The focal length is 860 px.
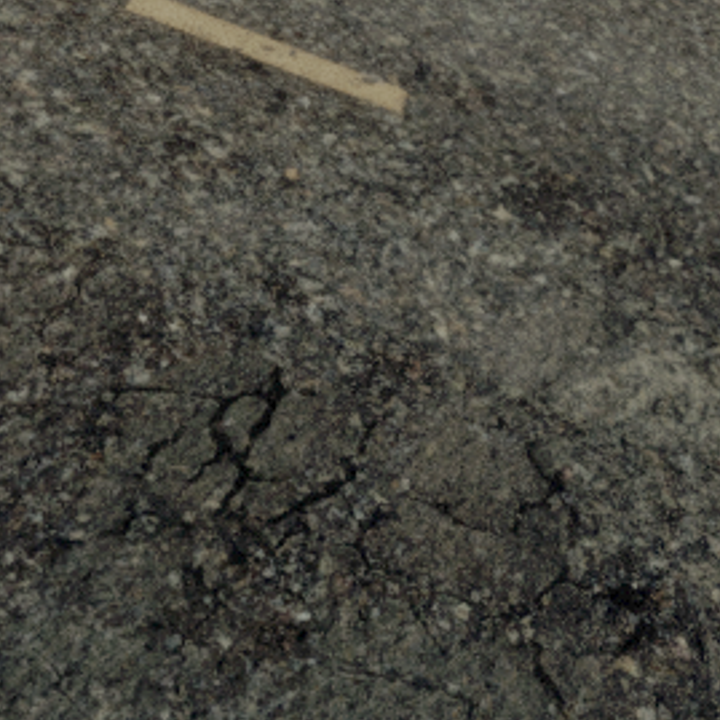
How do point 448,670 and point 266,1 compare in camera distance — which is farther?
point 266,1

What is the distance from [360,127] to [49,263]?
162cm

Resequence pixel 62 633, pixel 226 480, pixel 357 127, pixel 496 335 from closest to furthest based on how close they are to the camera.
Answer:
pixel 62 633, pixel 226 480, pixel 496 335, pixel 357 127

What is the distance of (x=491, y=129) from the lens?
4622 millimetres

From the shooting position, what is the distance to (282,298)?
398cm

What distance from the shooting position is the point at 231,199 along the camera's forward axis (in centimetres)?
412

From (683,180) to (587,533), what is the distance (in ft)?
7.31

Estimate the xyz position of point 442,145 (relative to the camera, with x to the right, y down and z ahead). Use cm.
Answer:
(45, -117, 451)

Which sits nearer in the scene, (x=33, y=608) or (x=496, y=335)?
(x=33, y=608)

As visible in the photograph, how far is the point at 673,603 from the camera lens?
12.5ft

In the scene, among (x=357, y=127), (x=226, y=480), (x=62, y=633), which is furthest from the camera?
(x=357, y=127)

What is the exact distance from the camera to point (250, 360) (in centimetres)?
385

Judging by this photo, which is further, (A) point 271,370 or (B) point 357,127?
(B) point 357,127

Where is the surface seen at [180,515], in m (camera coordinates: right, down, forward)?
(-0.64, 0.55, 3.59)

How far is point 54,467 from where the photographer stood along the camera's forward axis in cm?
357

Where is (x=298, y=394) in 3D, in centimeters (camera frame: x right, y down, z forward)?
(-24, 12, 384)

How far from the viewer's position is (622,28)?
527cm

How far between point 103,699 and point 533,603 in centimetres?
161

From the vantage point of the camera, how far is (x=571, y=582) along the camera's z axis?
3.77m

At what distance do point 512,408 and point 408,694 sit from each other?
4.02 feet

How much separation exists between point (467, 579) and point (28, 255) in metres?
2.26

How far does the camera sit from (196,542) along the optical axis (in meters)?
3.56

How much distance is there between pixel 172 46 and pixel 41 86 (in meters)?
0.66
